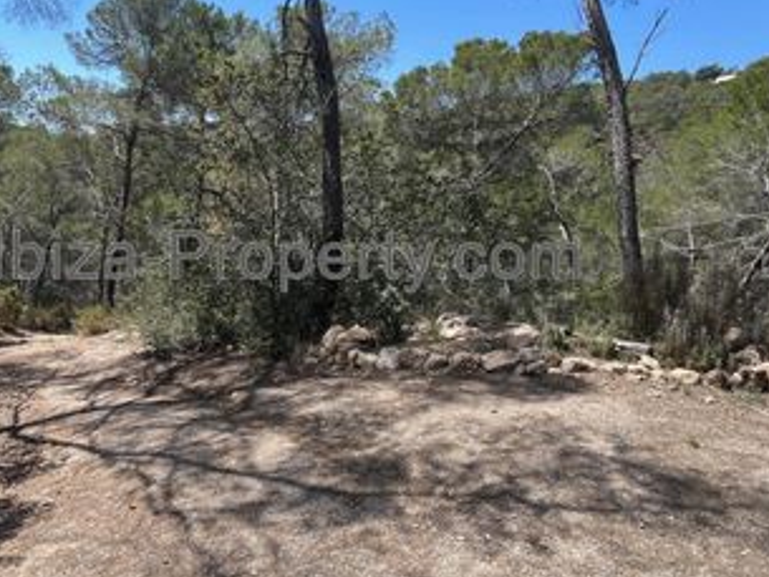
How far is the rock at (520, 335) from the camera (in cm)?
496.1
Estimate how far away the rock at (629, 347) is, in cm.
475.8
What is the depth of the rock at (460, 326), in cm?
560.5
